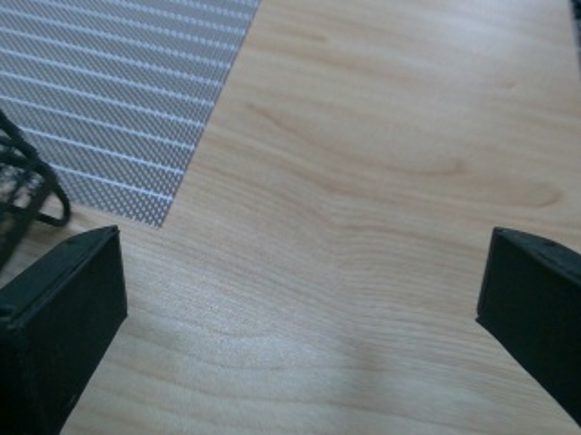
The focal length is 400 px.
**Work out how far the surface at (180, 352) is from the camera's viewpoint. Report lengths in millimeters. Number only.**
124

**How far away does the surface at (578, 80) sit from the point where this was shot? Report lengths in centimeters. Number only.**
21.6

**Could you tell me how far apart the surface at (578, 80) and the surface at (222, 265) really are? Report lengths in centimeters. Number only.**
21.1

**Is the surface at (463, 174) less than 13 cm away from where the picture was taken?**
no

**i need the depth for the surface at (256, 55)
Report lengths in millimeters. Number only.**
191

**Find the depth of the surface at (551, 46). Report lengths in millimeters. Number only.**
227

